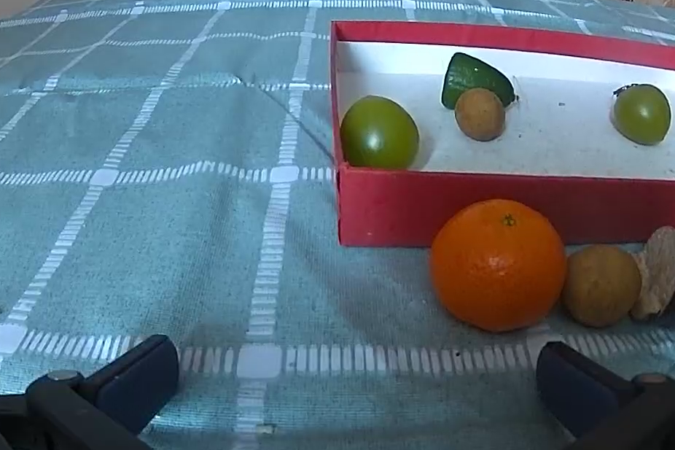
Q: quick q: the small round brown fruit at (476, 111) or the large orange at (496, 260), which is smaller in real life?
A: small round brown fruit
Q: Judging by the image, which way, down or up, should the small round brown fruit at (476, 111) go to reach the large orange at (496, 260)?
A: down
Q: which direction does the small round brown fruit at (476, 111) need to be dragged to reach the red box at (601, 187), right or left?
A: right
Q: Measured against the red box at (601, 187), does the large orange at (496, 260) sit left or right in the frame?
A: left
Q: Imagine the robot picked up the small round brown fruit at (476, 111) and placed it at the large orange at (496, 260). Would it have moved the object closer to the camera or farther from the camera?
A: closer
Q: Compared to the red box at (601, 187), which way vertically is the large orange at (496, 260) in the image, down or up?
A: down
